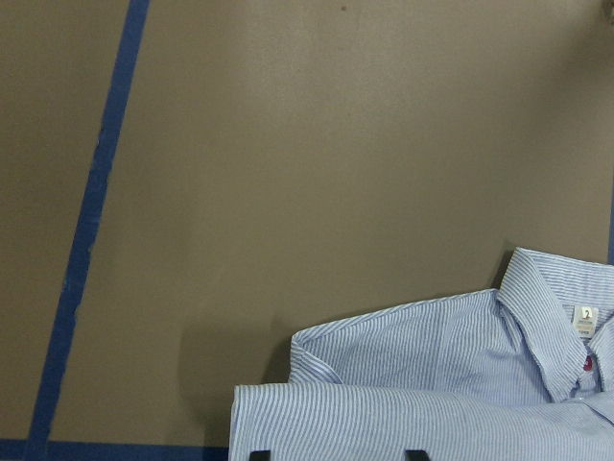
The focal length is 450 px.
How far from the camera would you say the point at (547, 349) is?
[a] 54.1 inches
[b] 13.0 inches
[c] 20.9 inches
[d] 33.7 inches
b
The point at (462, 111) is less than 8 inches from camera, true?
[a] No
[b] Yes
a
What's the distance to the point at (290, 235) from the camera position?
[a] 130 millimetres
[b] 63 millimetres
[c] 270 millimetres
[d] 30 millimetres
c
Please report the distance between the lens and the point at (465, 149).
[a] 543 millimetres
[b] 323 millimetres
b
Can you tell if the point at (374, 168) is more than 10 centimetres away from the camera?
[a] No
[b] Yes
b
